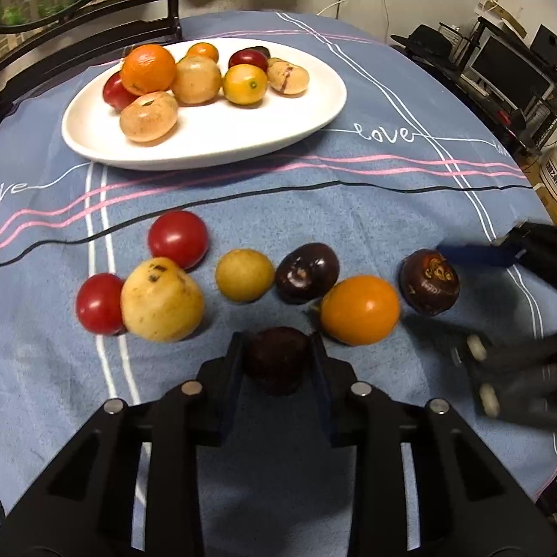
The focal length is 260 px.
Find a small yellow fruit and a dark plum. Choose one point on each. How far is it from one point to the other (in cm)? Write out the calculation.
Small yellow fruit: pixel (244, 275), depth: about 11.9 cm
Dark plum: pixel (306, 273), depth: about 12.0 cm
Offset in the image plane: about 2.8 cm
Depth offset = 12.0 - 11.9 = 0.1 cm
Distance = sqrt(offset in the image plane^2 + depth offset^2) = sqrt(2.8^2 + 0.1^2) = 2.8 cm
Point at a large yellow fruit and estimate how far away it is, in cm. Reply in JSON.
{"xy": [161, 298], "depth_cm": 9.9}
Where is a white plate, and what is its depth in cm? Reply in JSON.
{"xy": [275, 124], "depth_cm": 18.7}
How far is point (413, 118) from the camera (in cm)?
22.6
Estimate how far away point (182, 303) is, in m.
0.103
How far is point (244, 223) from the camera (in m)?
0.151
